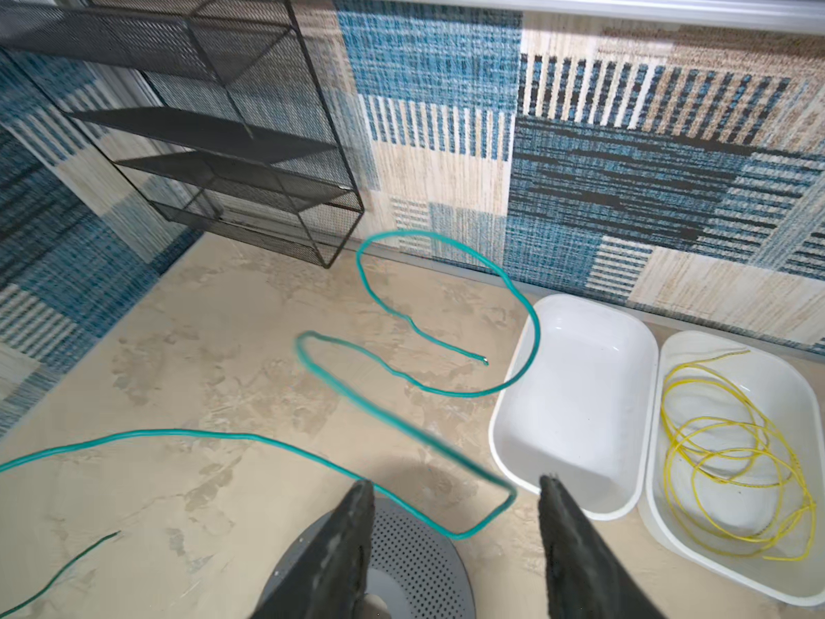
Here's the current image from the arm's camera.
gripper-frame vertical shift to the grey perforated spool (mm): down by 265
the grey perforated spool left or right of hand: left
